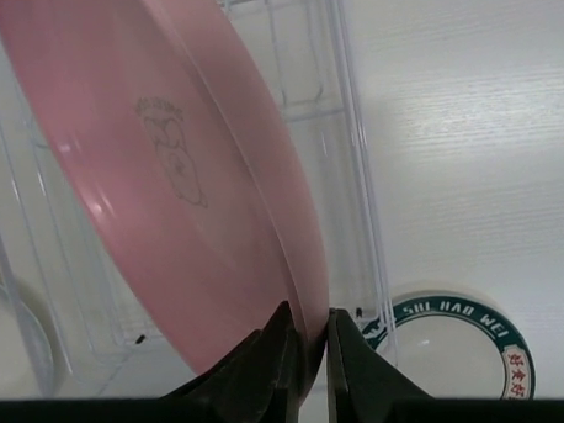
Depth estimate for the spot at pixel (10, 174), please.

The spot at pixel (10, 174) appears at a camera distance of 51.2 centimetres.

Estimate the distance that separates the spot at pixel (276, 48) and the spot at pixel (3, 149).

distance from the spot at pixel (276, 48) to the spot at pixel (3, 149) is roughly 29.5 centimetres

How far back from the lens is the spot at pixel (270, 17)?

The estimated depth of the spot at pixel (270, 17) from the camera is 43.9 centimetres.

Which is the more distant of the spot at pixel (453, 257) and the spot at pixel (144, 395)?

Checking the spot at pixel (453, 257) against the spot at pixel (144, 395), the farther from the camera turns out to be the spot at pixel (144, 395).

